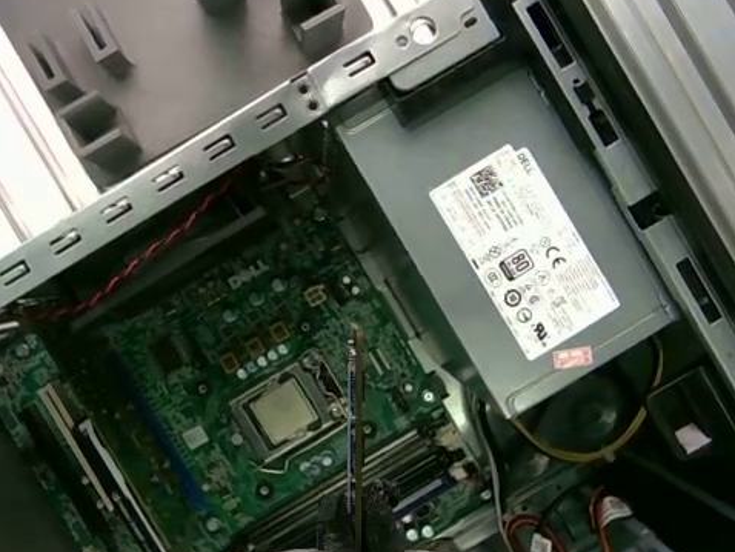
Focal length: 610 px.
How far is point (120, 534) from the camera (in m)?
0.378
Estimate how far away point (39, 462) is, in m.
0.378
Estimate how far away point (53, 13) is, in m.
0.383
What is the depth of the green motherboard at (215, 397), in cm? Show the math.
True span ~ 24.1 cm
Opposite edges: (52, 498), (381, 296)
Span in pixels = sqrt((381 - 52)**2 + (498 - 296)**2) = 386 px
Depth = focal length * true span / span in pixels = 610 * 24.1 / 386 = 38.1 cm
